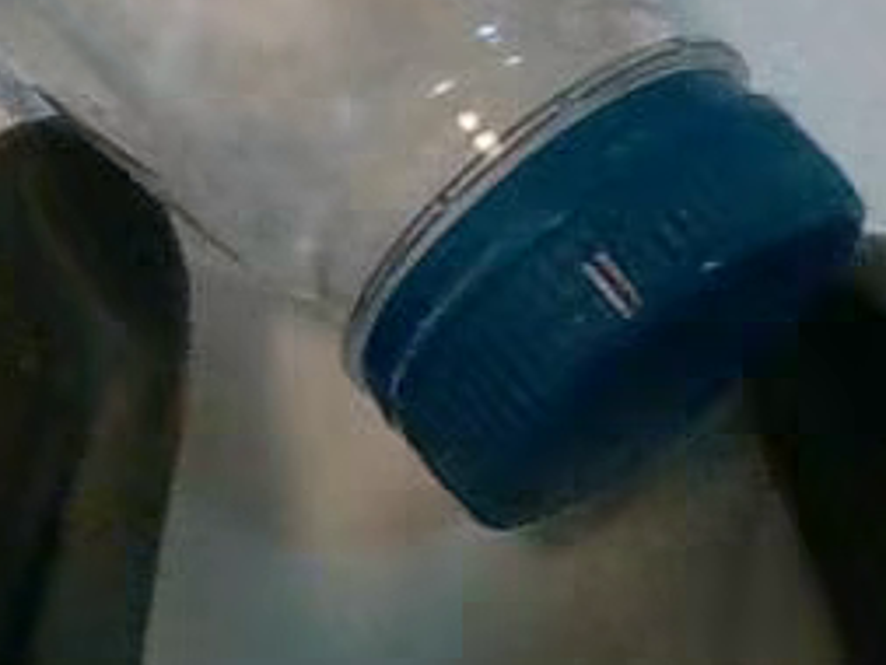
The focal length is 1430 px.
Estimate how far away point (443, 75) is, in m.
0.085
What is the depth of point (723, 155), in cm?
8.2
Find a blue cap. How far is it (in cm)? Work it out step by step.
Pixel: (597, 302)
Endpoints: (427, 461), (790, 121)
Size in the image = √((790 - 427)² + (461 - 121)²) = 497 px
True size ≈ 3.0 cm
Distance from the camera = focal length · true size / size in the image = 1430 · 3.0 / 497 = 8.6 cm
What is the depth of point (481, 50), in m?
0.086
